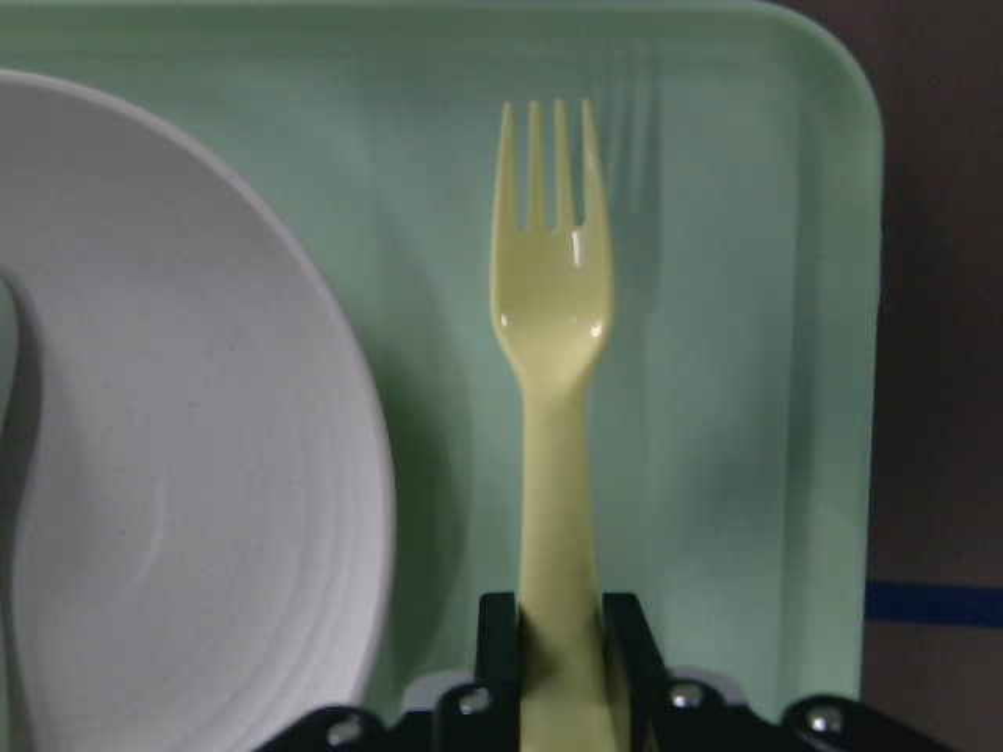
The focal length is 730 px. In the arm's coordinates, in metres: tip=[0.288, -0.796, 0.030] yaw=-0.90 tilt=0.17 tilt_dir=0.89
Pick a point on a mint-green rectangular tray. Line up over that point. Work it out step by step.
Mint-green rectangular tray: pixel (356, 110)
Where the gripper would land: (559, 640)
Offset right in the image ~ -0.046 m
Offset up in the image ~ 0.127 m
Image right, in the arm's axes = (cos(yaw), sin(yaw)) = (cos(-0.90), sin(-0.90)) = (0.622, -0.783)
Image up, in the arm's axes = (-sin(yaw), cos(yaw)) = (0.783, 0.622)
Move = offset right * image right + offset up * image up = -0.046 * (0.622, -0.783) + 0.127 * (0.783, 0.622) = (0.071, 0.115) m
New position = tip + move = (0.288, -0.796) + (0.071, 0.115) = (0.359, -0.681) m
Distance to move = sqrt(0.071**2 + 0.115**2) = 0.135 m
Lined up already (within 0.02 m)? 0.135 >= 0.02, so no
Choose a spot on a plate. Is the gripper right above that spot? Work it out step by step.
Plate: pixel (196, 458)
Where the gripper would land: (559, 640)
Offset right in the image ~ -0.088 m
Offset up in the image ~ 0.042 m
Image right, in the arm's axes = (cos(yaw), sin(yaw)) = (cos(-0.90), sin(-0.90)) = (0.622, -0.783)
Image up, in the arm's axes = (-sin(yaw), cos(yaw)) = (0.783, 0.622)
Move = offset right * image right + offset up * image up = -0.088 * (0.622, -0.783) + 0.042 * (0.783, 0.622) = (-0.022, 0.095) m
New position = tip + move = (0.288, -0.796) + (-0.022, 0.095) = (0.266, -0.701) m
Distance to move = sqrt((-0.022)**2 + 0.095**2) = 0.098 m
Lined up (within 0.02 m)? 0.098 >= 0.02, so no
